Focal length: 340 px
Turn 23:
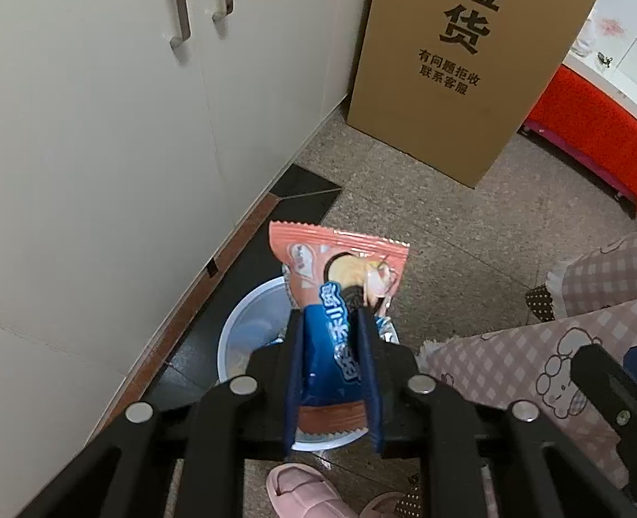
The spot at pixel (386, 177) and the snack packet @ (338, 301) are 33.0 inches apart.
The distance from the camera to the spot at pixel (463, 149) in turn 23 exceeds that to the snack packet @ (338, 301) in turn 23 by 28.1 inches.
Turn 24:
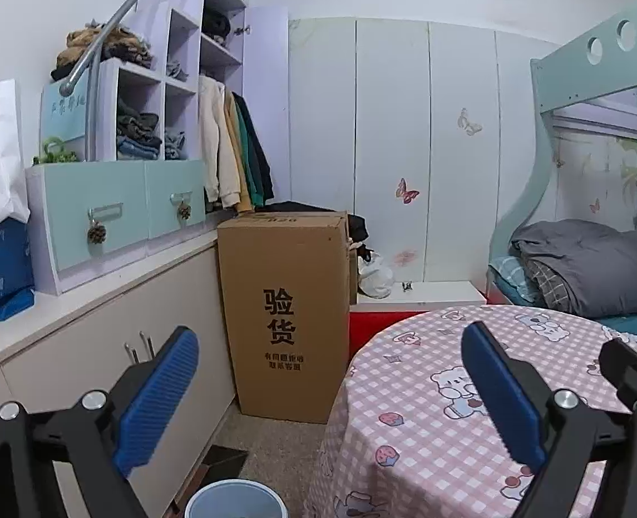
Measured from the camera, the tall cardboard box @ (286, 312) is 47.9 inches away.
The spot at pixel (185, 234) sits 46.3 inches from the camera.
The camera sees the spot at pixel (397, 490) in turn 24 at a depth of 12.2 inches.
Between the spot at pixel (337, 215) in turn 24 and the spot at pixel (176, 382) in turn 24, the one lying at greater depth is the spot at pixel (337, 215) in turn 24.
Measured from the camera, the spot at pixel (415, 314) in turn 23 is 29.7 inches away.
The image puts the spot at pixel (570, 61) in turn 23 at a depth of 28.7 inches.
